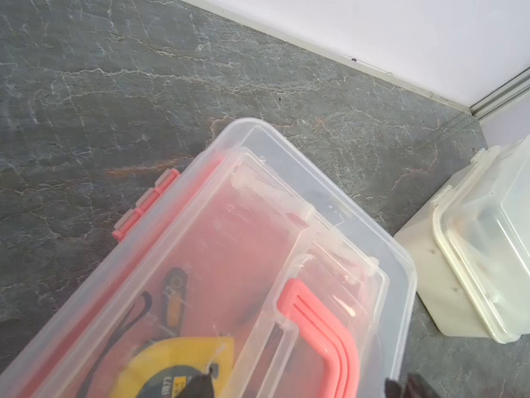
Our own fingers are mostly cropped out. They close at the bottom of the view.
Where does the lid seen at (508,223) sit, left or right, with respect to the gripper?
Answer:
right
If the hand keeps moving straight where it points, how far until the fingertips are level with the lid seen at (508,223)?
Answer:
~7.0 inches
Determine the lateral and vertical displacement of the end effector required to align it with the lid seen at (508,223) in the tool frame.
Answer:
right: 7.6 inches and down: 1.2 inches
